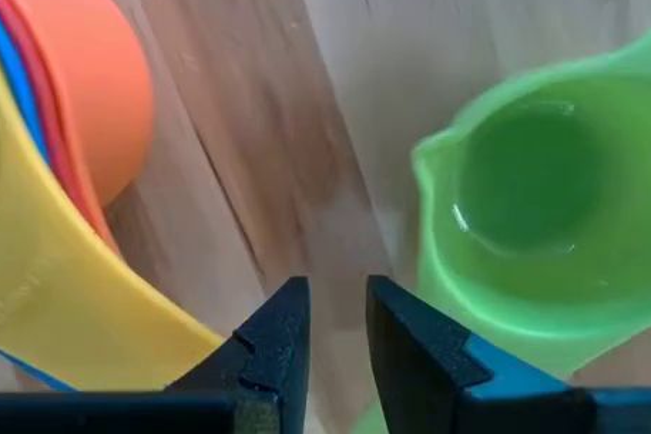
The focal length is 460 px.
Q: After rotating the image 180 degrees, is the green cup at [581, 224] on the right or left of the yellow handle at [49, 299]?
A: Left
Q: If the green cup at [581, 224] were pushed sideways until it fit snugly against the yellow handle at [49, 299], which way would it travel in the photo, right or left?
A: Left
